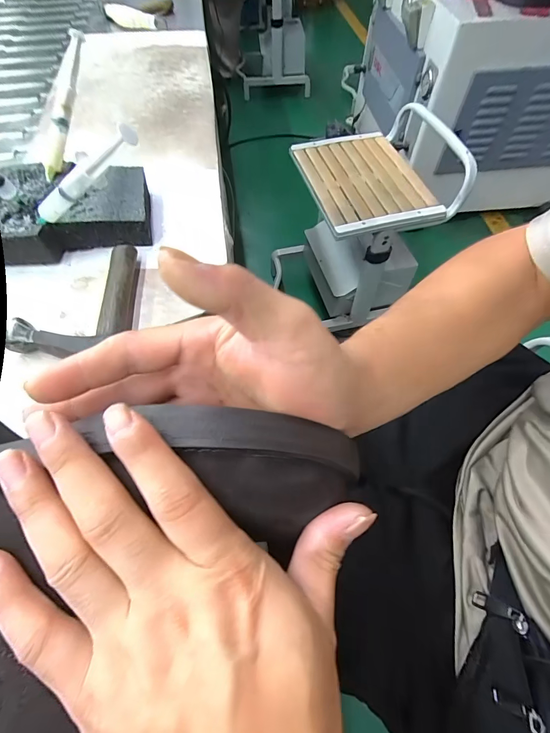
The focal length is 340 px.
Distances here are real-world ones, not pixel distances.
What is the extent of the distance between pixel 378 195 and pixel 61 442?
89.9 centimetres

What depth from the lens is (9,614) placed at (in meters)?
0.134

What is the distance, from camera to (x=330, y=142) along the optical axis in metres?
0.943

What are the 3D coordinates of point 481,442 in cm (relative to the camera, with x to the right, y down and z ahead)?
(20.2, 7.5, 33.6)

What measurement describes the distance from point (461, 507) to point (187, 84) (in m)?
0.694

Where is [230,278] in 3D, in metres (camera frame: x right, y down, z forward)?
(-0.018, -0.035, 0.135)

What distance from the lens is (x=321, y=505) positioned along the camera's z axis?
0.547 ft

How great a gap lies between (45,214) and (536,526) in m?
0.475

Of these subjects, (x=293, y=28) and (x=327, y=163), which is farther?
(x=293, y=28)

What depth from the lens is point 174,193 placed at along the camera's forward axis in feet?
1.320

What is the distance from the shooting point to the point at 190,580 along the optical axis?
5.26 inches

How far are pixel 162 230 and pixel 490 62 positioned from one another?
1.234 m

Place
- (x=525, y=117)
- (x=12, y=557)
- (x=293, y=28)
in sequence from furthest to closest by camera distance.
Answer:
(x=293, y=28)
(x=525, y=117)
(x=12, y=557)

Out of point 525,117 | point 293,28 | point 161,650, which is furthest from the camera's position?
point 293,28

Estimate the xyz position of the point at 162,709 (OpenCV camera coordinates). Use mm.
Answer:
(-39, 118, 118)

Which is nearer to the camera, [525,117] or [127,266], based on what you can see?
[127,266]

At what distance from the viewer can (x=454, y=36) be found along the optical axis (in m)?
0.978

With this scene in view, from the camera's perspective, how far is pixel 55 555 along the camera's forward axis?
13.5 cm

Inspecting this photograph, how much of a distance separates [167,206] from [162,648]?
1.363ft

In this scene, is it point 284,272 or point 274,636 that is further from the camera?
point 284,272

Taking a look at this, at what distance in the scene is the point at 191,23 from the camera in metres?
0.973

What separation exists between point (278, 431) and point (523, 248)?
260 mm

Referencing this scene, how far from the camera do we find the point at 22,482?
144mm
